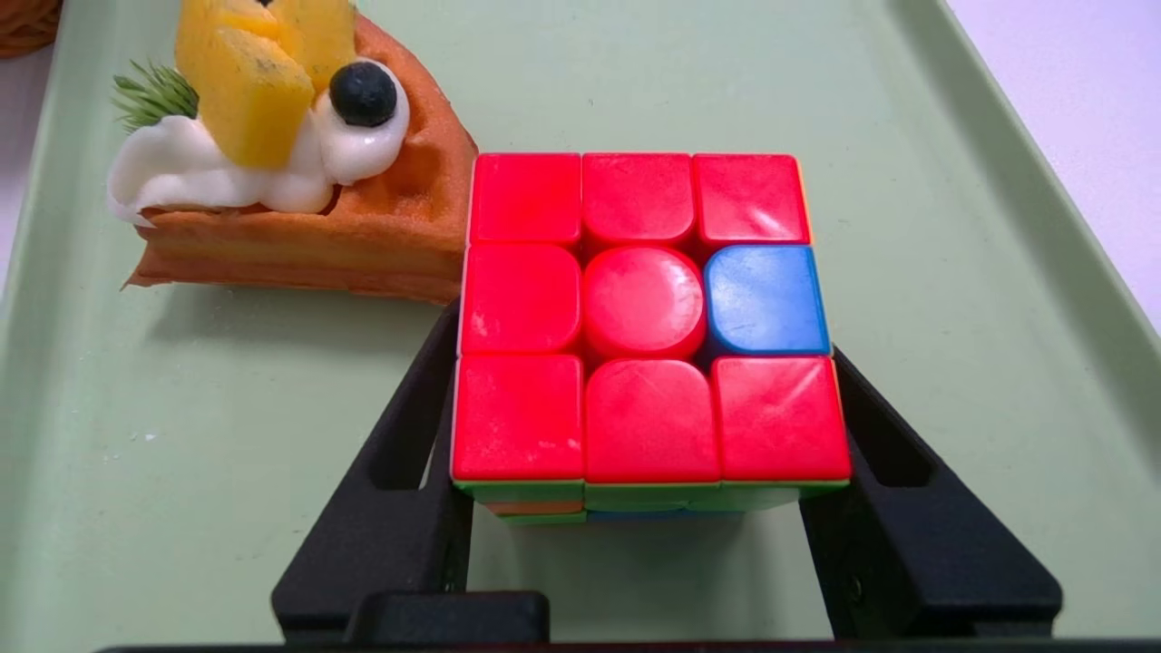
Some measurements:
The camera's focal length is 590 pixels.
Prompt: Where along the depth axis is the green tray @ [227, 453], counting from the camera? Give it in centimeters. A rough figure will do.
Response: 14

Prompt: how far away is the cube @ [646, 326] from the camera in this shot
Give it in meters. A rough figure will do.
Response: 0.09

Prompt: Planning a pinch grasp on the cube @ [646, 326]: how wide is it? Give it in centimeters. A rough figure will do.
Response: 2

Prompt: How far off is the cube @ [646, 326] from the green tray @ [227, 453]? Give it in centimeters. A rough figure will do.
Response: 11

